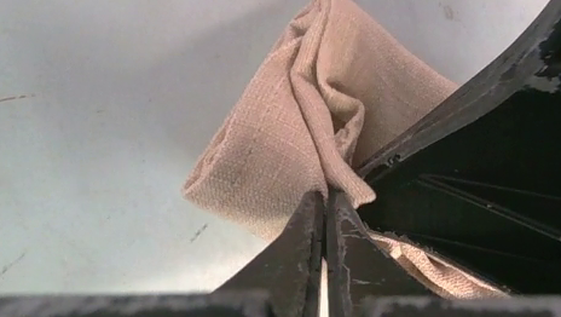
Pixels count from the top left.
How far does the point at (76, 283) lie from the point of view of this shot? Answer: around 16.3 centimetres
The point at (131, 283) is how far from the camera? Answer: around 16.8 centimetres
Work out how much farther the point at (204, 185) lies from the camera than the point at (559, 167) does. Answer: around 3.8 centimetres
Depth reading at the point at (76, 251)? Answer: around 16.3 centimetres
